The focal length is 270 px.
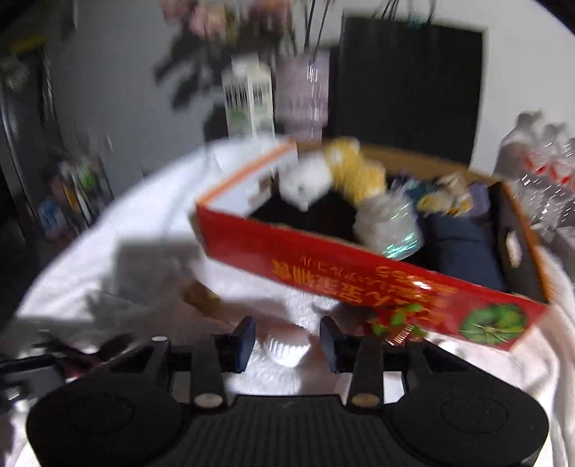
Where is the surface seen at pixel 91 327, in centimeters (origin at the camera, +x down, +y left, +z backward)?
(6.9, 19.8, -20.9)

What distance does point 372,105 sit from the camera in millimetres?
382

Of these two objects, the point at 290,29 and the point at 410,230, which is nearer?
the point at 410,230

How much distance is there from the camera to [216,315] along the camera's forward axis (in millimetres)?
230

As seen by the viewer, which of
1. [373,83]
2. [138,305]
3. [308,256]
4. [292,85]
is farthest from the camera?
[292,85]

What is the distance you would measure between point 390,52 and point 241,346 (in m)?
0.460

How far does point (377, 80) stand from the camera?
0.351 m

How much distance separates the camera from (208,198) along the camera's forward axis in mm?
254

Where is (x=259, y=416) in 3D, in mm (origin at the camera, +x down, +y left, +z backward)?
(34, 6, -51)

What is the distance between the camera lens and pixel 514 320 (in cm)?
14.1

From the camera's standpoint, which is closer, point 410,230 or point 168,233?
point 410,230

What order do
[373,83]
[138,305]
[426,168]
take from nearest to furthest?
[138,305], [426,168], [373,83]

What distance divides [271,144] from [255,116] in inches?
3.42

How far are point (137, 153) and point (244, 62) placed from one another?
0.886 metres

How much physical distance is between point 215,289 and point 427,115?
0.399 m

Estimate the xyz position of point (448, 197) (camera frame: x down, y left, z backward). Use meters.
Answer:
(-0.068, -0.178, -0.254)

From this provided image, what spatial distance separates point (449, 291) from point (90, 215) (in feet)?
6.000

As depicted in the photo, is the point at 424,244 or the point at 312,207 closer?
the point at 424,244

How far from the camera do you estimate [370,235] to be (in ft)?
0.676

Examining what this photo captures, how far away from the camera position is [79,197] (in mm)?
1217

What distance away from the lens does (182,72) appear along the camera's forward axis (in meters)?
0.645

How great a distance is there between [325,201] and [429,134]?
227mm

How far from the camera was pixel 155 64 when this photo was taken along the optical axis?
0.666 meters
